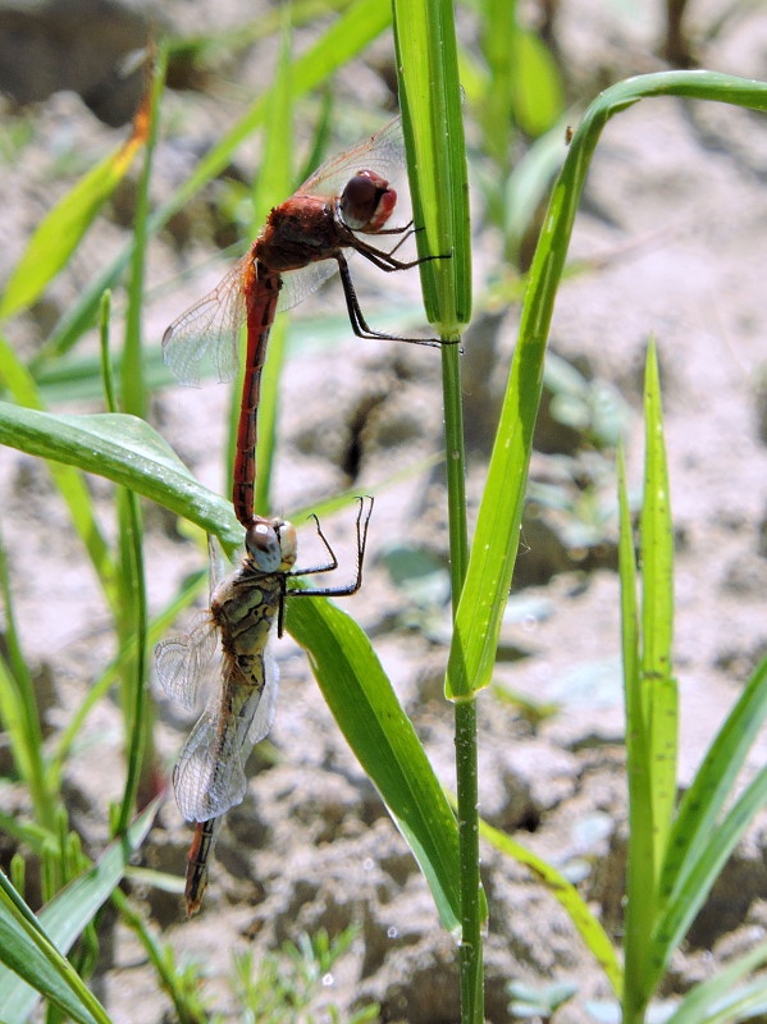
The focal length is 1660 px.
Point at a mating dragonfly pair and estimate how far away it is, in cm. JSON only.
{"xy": [272, 542], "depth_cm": 14.1}
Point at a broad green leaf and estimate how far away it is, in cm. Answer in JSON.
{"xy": [382, 740], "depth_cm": 13.1}
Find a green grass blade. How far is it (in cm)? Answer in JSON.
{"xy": [637, 764], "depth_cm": 13.8}
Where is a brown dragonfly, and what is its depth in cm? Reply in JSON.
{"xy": [236, 675], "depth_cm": 15.3}
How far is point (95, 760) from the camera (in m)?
0.182
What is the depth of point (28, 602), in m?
0.202
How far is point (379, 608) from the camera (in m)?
0.202
